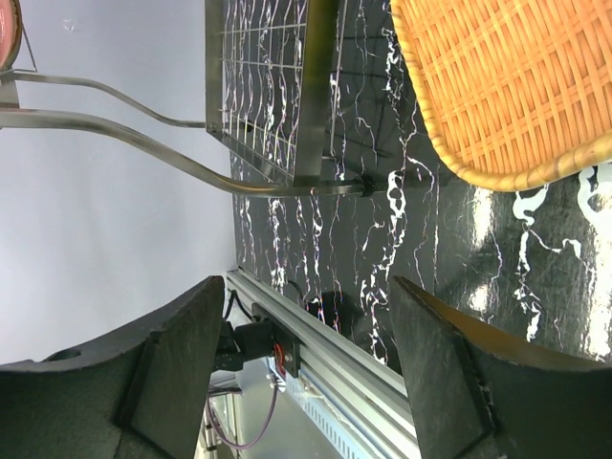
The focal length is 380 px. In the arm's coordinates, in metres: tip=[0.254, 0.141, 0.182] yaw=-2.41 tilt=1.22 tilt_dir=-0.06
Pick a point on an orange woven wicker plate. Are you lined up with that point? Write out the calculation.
Orange woven wicker plate: at (511, 74)
Where the gripper would land if lowered vertically: (556, 245)
Error right in the picture ~ -0.010 m
Error up in the picture ~ 0.099 m
Picture right, in the arm's axes = (cos(yaw), sin(yaw)) = (cos(-2.41), sin(-2.41)) = (-0.744, -0.668)
Picture up, in the arm's axes = (-sin(yaw), cos(yaw)) = (0.668, -0.744)
Move = error right * picture right + error up * picture up = -0.010 * (-0.744, -0.668) + 0.099 * (0.668, -0.744) = (0.074, -0.067) m
New position = tip + move = (0.254, 0.141) + (0.074, -0.067) = (0.328, 0.074) m
Length of the move = sqrt(0.074**2 + (-0.067)**2) = 0.100 m
Lined up (within 0.02 m)? 0.100 >= 0.02, so no
